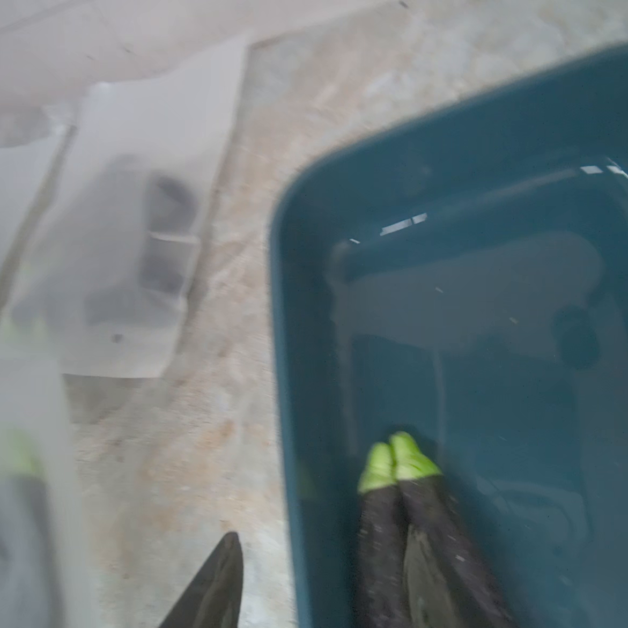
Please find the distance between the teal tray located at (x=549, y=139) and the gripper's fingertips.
Looks like 25.6 cm.
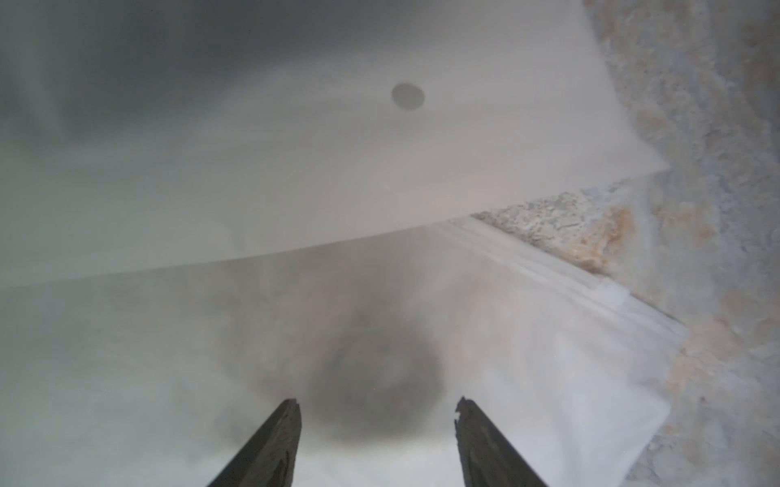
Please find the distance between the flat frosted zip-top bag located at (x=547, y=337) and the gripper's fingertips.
Looks like 6.8 cm.
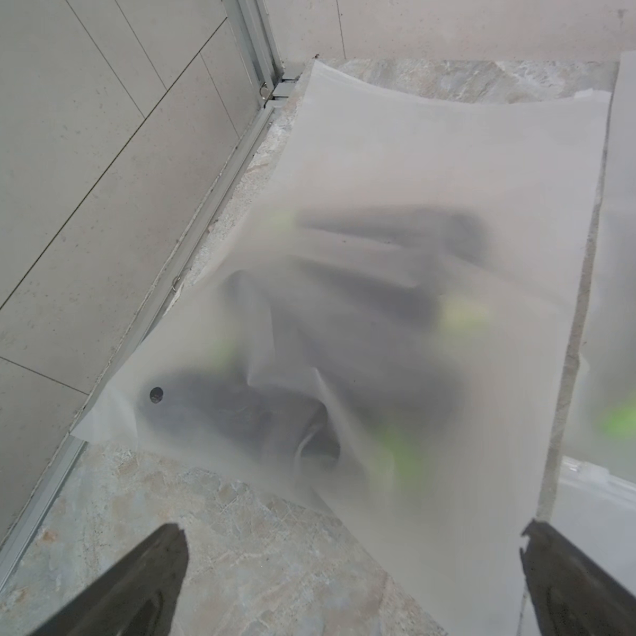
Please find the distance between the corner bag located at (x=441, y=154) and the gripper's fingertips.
Looks like 25.6 cm.
